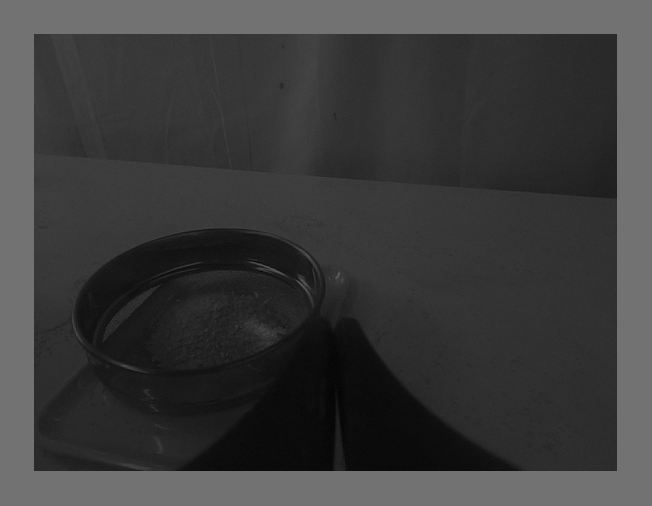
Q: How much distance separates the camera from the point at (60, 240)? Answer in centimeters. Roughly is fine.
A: 60 cm
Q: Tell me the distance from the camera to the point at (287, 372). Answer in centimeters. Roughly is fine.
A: 9 cm
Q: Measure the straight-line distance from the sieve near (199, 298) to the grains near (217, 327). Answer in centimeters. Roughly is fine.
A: 6 cm
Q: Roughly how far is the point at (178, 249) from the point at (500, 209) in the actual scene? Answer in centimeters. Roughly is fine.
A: 44 cm
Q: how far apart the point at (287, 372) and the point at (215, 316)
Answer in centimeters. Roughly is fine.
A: 33 cm
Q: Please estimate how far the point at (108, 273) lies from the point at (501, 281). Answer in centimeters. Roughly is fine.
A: 39 cm
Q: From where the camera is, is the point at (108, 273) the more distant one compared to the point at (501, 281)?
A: no
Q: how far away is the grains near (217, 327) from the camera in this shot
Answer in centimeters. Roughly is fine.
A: 38 cm
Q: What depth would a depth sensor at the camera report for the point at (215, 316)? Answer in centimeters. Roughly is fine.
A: 40 cm
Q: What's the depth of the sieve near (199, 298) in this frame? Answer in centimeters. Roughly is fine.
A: 44 cm
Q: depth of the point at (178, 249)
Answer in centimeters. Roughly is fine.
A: 47 cm
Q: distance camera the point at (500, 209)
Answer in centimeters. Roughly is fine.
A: 64 cm
